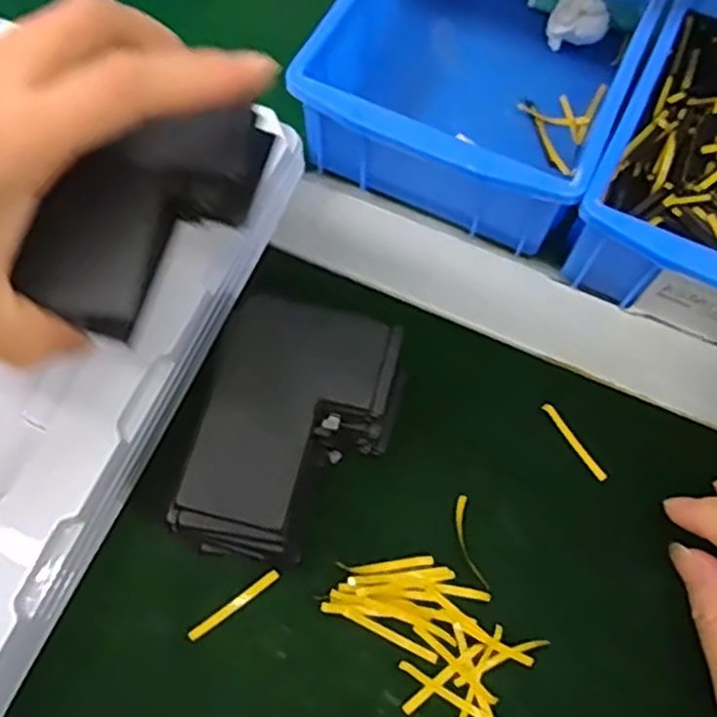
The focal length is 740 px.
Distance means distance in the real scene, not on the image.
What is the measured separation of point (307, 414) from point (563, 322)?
13.6cm

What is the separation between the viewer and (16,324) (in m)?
0.229

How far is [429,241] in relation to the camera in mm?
358

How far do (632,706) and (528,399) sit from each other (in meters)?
0.124

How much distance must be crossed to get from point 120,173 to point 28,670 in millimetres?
186

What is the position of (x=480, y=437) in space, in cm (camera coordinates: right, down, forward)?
(5.2, 3.4, 31.3)

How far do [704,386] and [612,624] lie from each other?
118 mm

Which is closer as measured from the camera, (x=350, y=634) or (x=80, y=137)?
(x=80, y=137)

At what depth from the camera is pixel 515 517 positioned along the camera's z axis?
302 mm

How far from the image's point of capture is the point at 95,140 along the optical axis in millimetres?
217

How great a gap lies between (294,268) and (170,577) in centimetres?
14.7

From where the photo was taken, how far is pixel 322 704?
0.891ft

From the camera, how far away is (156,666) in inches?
10.89

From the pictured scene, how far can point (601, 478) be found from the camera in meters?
0.309

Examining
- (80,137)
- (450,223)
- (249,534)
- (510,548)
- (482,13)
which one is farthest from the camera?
(482,13)

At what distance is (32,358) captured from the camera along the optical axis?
23.8 centimetres

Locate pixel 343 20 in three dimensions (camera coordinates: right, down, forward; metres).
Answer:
(-0.007, -0.151, 0.330)

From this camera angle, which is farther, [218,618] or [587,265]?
[587,265]

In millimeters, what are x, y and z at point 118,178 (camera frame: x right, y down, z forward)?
(-80, -60, 245)

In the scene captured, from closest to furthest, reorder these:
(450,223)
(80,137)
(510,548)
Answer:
(80,137) → (510,548) → (450,223)

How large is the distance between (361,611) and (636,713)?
10.7 centimetres

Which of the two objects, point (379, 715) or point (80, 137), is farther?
point (379, 715)

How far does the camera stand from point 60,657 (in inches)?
10.91
